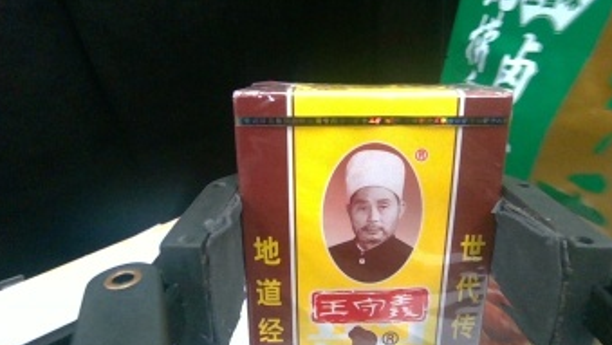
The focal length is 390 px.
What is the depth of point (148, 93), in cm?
105.1
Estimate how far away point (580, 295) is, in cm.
6.9
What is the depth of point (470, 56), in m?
0.186
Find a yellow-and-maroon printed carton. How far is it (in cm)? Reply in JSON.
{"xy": [370, 161], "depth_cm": 8.5}
